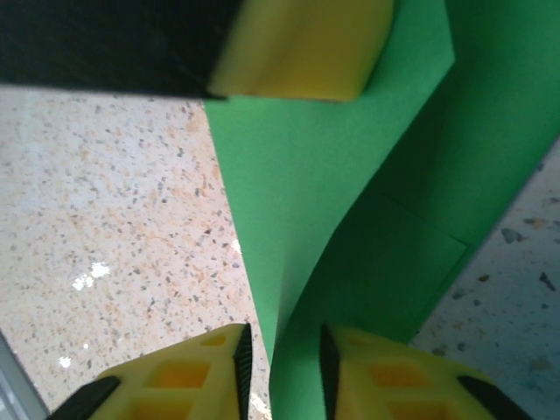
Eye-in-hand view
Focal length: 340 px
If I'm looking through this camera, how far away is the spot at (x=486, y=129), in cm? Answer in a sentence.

The distance between the lens and the spot at (x=486, y=129) is 7.6 centimetres.

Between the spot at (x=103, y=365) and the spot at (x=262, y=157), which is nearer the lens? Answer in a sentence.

Depth-wise, of the spot at (x=262, y=157) and the spot at (x=103, y=365), the nearer is the spot at (x=262, y=157).

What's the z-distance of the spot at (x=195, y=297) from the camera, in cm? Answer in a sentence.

The spot at (x=195, y=297) appears at a camera distance of 13.5 centimetres.

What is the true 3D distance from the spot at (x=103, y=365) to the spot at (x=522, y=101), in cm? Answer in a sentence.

The straight-line distance between the spot at (x=103, y=365) and the spot at (x=522, y=101) is 20.4 centimetres.

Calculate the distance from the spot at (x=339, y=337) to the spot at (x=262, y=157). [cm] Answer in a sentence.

The 3D distance between the spot at (x=339, y=337) and the spot at (x=262, y=157) comes to 5.8 centimetres.

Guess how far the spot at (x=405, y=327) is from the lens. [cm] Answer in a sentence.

The depth of the spot at (x=405, y=327) is 9.1 centimetres.

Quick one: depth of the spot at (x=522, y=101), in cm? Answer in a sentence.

Relative to the camera, the spot at (x=522, y=101) sits at a depth of 7.3 centimetres.

